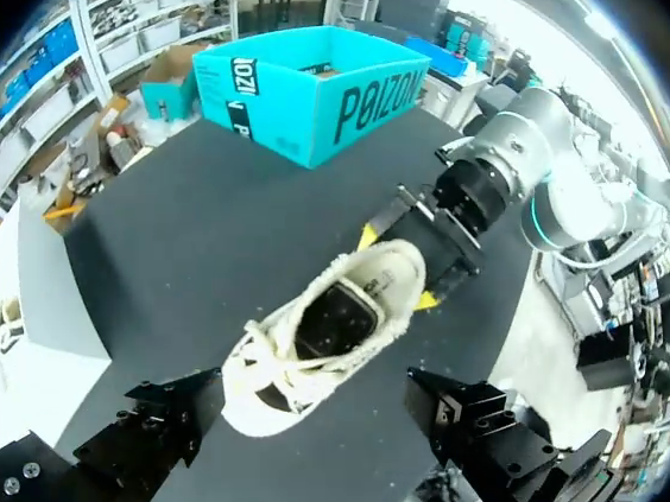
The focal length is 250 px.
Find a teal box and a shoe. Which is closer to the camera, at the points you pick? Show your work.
Teal box: at (302, 91), depth ≈ 23.3 cm
Shoe: at (291, 358), depth ≈ 18.3 cm
Depths: 18.3 < 23.3
Answer: shoe
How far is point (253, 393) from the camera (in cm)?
18.4
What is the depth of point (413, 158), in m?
0.393
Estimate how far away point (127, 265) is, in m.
0.276
